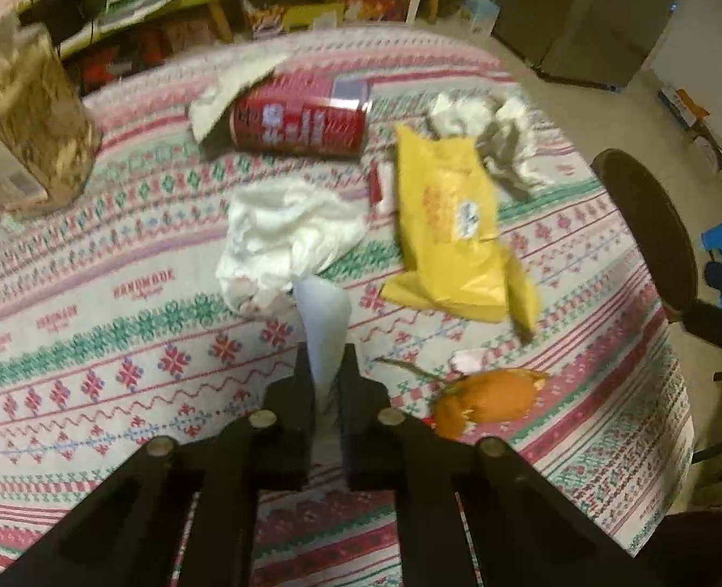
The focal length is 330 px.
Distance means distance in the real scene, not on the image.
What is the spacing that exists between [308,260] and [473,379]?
101 mm

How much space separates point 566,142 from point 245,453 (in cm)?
37.1

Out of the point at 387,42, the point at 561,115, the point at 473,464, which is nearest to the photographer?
the point at 473,464

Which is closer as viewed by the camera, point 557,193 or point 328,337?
point 328,337

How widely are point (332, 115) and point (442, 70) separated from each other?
180 mm

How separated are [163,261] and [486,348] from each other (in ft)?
0.620

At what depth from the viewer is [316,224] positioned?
15.9 centimetres

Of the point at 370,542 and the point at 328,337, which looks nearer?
the point at 328,337

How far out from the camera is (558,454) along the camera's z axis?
6.28 inches

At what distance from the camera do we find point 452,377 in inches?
6.64

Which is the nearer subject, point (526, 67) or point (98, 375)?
point (98, 375)

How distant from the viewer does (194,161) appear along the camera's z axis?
189mm

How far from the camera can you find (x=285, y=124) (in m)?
0.171

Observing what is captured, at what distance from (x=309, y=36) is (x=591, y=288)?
0.345 m

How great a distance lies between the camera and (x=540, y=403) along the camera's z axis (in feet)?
0.557

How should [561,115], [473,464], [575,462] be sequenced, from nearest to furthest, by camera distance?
[473,464] → [575,462] → [561,115]

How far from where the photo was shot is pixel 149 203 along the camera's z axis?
0.558 ft

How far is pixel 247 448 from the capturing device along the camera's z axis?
0.219ft

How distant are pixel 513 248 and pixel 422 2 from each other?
3.966ft

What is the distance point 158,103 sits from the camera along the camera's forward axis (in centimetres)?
20.0

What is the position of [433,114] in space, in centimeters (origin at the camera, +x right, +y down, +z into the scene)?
(5.8, -13.3, 22.0)

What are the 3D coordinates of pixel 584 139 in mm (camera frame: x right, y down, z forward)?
(740, -472, 803)

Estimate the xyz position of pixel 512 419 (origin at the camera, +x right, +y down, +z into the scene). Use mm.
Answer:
(80, 66, 151)
